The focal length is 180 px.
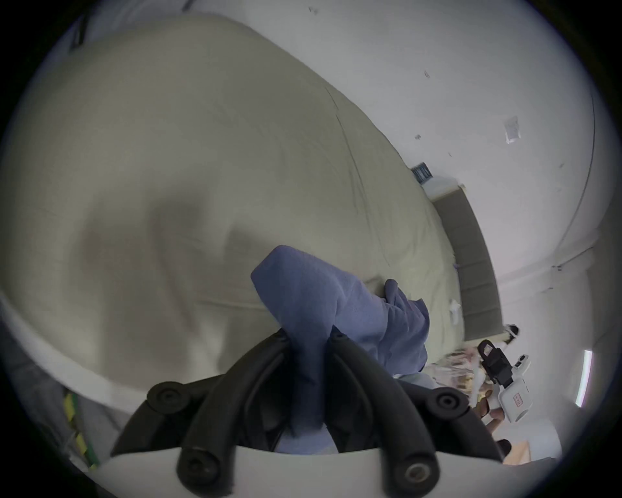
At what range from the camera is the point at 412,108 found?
0.768 m

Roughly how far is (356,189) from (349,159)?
89 mm

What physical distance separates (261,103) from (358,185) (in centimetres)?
25.4

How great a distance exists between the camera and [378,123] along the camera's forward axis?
909 mm

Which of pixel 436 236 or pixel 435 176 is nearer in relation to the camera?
pixel 436 236

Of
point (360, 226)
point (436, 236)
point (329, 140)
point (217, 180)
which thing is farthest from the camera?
point (436, 236)

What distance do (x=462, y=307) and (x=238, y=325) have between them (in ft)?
4.199

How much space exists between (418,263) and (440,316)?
28.2 centimetres

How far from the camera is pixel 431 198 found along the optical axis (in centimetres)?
134.8

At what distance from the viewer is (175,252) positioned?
126 millimetres

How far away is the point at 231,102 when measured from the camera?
0.669 ft

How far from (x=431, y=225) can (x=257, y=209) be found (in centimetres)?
99.6

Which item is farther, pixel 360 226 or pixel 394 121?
pixel 394 121

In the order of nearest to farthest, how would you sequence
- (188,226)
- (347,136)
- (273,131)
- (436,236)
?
(188,226) → (273,131) → (347,136) → (436,236)

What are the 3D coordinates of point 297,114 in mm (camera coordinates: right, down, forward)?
(-28, -275, 308)

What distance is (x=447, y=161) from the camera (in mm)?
1035

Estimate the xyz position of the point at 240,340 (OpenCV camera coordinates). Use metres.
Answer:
(-0.062, 0.079, 0.140)

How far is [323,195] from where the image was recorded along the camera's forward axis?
0.274 m

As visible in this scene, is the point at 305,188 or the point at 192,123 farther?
the point at 305,188

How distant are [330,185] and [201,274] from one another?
238mm

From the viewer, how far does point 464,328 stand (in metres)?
0.806

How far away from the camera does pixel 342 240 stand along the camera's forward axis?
27.3 centimetres

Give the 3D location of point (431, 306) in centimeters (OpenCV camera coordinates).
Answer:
(39.2, 18.6, 50.4)
